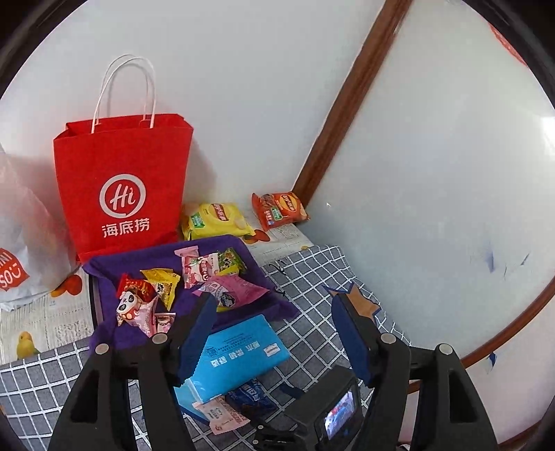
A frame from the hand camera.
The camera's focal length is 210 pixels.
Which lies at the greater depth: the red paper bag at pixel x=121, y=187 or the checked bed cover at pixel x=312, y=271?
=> The checked bed cover is the farther one.
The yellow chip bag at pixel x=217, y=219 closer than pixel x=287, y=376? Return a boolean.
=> false
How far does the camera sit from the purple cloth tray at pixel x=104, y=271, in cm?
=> 30.5 centimeters or so.
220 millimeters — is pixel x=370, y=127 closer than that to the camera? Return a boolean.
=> false
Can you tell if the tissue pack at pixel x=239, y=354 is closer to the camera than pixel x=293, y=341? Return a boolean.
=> true
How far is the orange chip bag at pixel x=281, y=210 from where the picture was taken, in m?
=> Somewhere near 0.649 meters.
